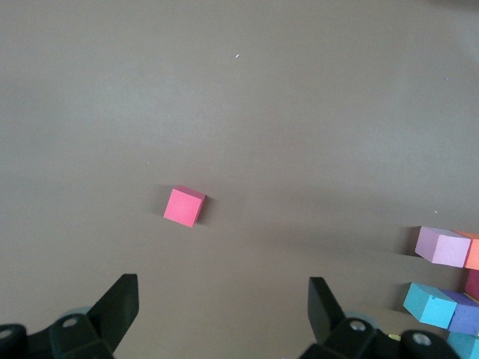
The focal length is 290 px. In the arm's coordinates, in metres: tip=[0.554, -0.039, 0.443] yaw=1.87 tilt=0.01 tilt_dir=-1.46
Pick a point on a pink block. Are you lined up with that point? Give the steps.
Pink block: at (185, 202)
Where the gripper would land: (239, 193)
Offset right in the picture ≈ -0.103 m
Offset up in the picture ≈ -0.007 m
Picture right, in the arm's axes = (cos(yaw), sin(yaw)) = (cos(1.87), sin(1.87)) = (-0.295, 0.956)
Picture up, in the arm's axes = (-sin(yaw), cos(yaw)) = (-0.956, -0.295)
Move = offset right · picture right + offset up · picture up = -0.103 · (-0.295, 0.956) + (-0.007) · (-0.956, -0.295) = (0.037, -0.096) m
Goal = tip + move = (0.554, -0.039) + (0.037, -0.096) = (0.591, -0.135) m
Length of the move = √(0.037² + (-0.096)²) = 0.103 m
Lined up (within 0.02 m)? 0.103 ≥ 0.02, so no
